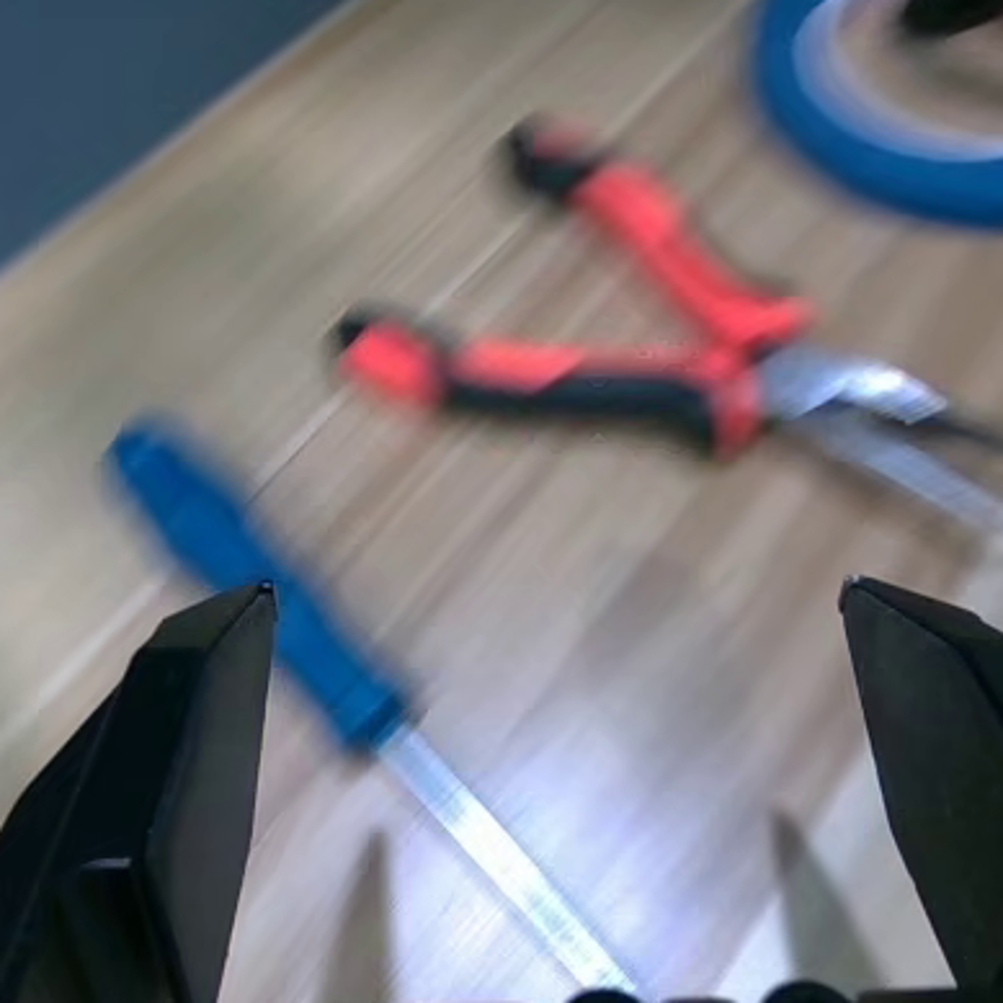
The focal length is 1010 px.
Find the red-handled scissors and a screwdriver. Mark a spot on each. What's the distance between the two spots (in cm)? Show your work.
Red-handled scissors: pixel (754, 380), depth ≈ 21.0 cm
Screwdriver: pixel (186, 496), depth ≈ 20.2 cm
Difference across the image ≈ 11.8 cm
Depth difference = 21.0 − 20.2 = 0.8 cm
Distance = √(difference across the image² + depth difference²) = √(11.8² + 0.8²) = 11.8 cm
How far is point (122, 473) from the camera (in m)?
0.209
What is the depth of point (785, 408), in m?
0.207
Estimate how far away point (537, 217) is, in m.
0.244
